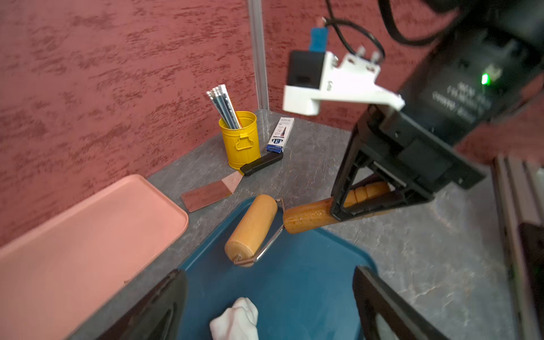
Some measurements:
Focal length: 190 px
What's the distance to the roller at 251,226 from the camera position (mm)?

Roughly 233 mm.

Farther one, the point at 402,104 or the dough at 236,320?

The dough at 236,320, it's more distant.

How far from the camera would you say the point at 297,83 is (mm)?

It's roughly 156 mm from the lens.

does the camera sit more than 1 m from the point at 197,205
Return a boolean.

False

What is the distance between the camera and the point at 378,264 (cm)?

Depth: 30.6 cm.

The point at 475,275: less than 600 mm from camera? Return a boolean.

True

